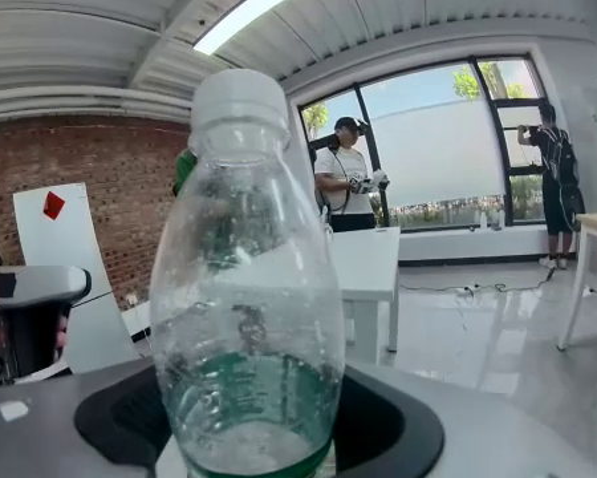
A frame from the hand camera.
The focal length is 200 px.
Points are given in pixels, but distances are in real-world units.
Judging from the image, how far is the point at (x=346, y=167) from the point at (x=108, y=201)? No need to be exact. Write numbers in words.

Two hundred twenty-six centimetres.

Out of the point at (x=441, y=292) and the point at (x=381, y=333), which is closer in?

The point at (x=381, y=333).

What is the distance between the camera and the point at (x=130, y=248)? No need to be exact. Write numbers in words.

One hundred sixty-two centimetres.

